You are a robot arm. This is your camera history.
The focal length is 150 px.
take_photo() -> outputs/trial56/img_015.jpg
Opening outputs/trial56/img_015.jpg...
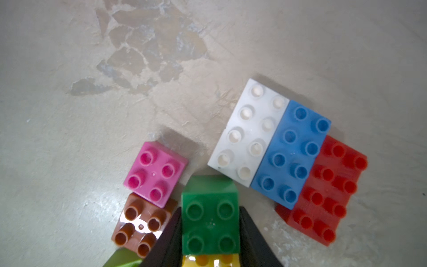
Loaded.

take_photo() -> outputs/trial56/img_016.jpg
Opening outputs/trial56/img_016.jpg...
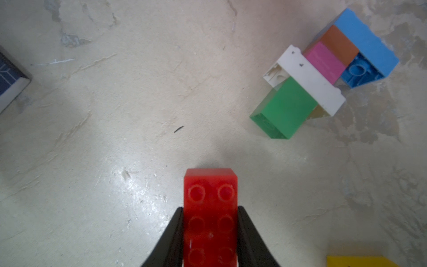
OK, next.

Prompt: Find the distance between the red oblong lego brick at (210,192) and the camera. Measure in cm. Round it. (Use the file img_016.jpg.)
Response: 9 centimetres

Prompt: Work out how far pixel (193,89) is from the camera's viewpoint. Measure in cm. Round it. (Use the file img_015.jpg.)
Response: 12 centimetres

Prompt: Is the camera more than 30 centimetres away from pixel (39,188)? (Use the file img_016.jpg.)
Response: no

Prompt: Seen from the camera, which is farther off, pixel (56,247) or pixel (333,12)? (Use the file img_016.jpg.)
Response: pixel (333,12)

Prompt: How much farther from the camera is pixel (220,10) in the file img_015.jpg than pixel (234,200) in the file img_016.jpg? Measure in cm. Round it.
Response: 4 centimetres

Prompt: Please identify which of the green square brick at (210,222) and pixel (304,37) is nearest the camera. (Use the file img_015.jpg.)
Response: the green square brick at (210,222)

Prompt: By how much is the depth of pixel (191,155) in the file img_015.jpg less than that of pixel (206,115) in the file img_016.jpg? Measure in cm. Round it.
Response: 3 centimetres

